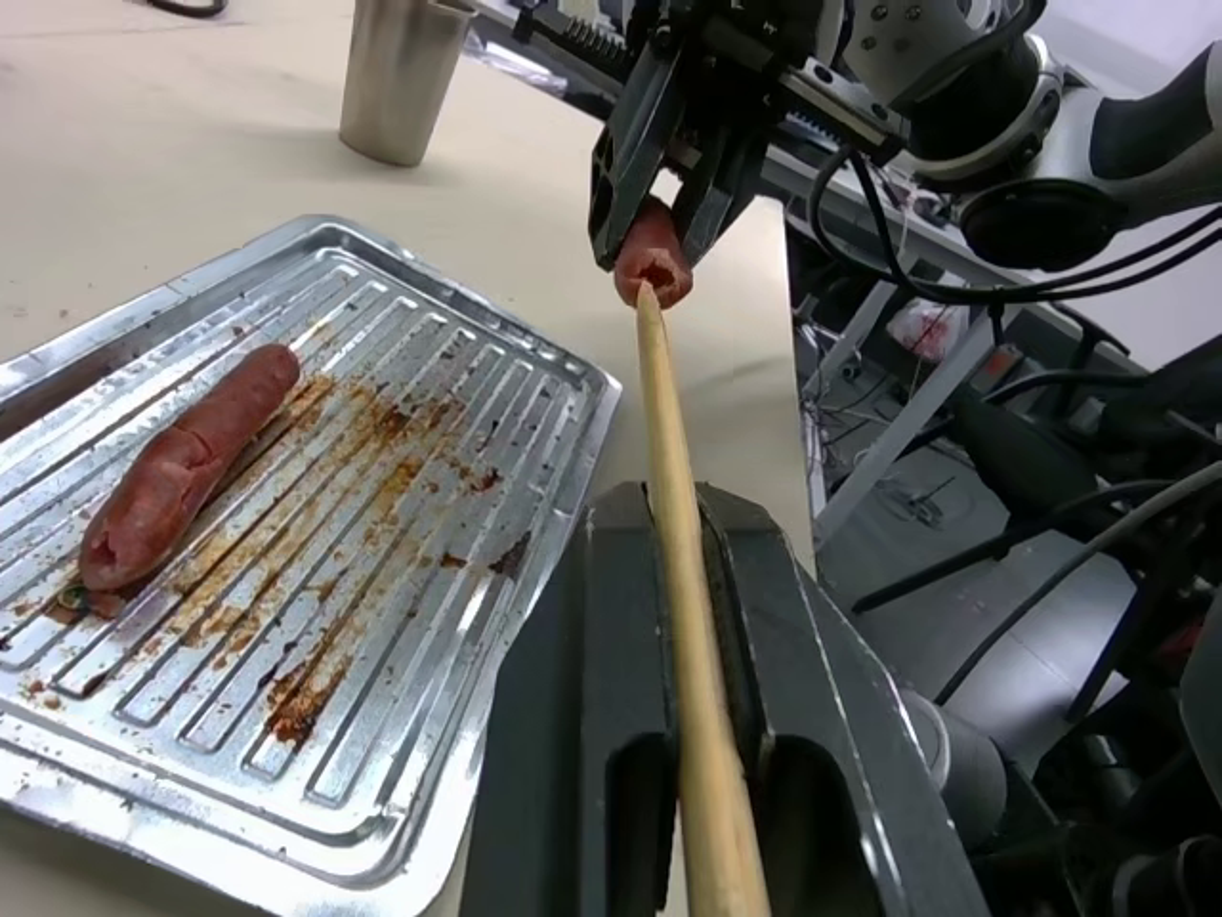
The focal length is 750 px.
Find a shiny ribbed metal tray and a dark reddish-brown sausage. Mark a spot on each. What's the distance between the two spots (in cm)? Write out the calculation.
Shiny ribbed metal tray: pixel (270, 730), depth: about 16.1 cm
Dark reddish-brown sausage: pixel (138, 526), depth: about 16.9 cm
Gap across the image: about 5.5 cm
Depth gap = 16.9 - 16.1 = 0.8 cm
Total distance = sqrt(gap across the image^2 + depth gap^2) = sqrt(5.5^2 + 0.8^2) = 5.6 cm
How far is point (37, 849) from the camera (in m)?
0.130
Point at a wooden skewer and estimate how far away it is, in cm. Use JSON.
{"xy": [722, 864], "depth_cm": 5.5}
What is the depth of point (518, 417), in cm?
28.7
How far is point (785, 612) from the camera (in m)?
0.068
